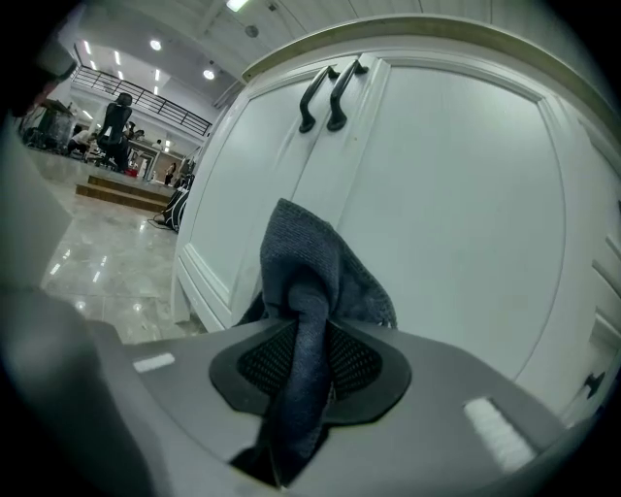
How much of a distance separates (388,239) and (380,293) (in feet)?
0.136

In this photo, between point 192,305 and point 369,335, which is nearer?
point 369,335

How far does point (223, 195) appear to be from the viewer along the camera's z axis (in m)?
0.192

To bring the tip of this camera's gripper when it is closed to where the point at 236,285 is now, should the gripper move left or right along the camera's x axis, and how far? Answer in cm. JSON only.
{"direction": "left", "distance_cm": 8.5}

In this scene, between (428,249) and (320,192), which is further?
(320,192)

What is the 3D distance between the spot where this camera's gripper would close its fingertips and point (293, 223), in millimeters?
71

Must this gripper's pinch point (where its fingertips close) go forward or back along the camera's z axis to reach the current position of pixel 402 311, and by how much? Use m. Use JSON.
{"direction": "back", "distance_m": 0.025}

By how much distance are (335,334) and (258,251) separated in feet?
0.336

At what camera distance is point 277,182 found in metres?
0.139

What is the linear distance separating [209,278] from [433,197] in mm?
270

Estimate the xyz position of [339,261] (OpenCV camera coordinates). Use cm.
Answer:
(1.8, 1.1, 10.7)

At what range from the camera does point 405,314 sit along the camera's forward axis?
0.080 metres

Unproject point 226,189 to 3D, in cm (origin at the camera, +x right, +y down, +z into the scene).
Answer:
(-13.3, -8.4, 19.0)

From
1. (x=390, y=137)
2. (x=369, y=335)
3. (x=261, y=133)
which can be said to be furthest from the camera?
(x=261, y=133)

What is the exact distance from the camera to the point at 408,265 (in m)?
0.083

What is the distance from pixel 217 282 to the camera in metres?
0.175

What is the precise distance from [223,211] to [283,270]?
0.150m

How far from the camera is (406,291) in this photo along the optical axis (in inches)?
3.23

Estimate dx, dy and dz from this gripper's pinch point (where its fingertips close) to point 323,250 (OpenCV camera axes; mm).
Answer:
(13, -50, 0)

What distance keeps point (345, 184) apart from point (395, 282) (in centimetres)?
7.9

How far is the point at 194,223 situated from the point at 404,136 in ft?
1.131

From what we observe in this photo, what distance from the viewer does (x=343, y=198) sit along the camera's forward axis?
0.349 ft

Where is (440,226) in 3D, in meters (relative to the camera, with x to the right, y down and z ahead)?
(0.078, -0.012, 0.075)

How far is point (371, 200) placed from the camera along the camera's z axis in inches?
3.84

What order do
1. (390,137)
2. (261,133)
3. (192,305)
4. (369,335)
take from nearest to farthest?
(369,335) → (390,137) → (261,133) → (192,305)

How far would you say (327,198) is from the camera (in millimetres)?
112

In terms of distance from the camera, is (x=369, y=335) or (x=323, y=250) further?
(x=323, y=250)
